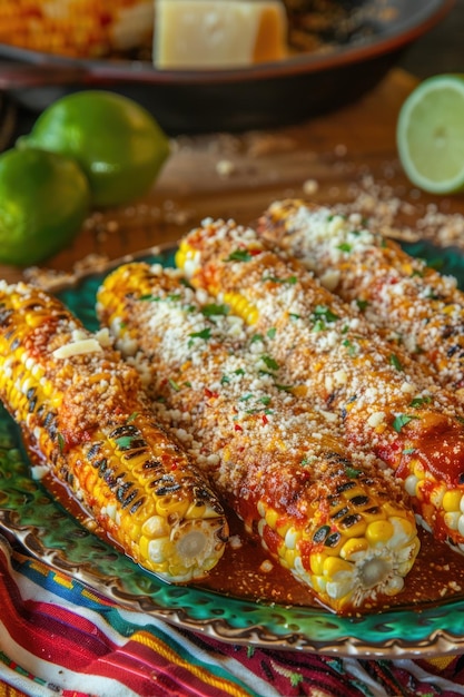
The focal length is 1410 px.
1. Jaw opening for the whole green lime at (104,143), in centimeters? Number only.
5.1
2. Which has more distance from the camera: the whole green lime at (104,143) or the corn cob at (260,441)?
whole green lime
